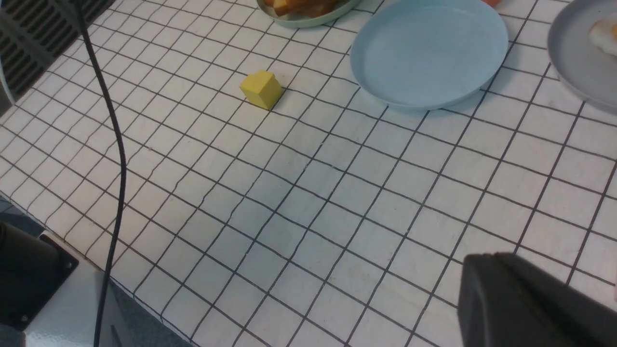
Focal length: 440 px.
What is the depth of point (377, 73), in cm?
55.7
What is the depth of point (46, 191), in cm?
62.4
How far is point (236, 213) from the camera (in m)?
0.513
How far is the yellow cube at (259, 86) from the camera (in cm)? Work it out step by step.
True size: about 4.7 cm
Edge pixels: (252, 74), (272, 106)
Apparent size = sqrt((272 - 252)^2 + (106 - 74)^2) = 38 px
Distance = focal length * true size / apparent size = 440 * 4.7 / 38 = 54.4 cm
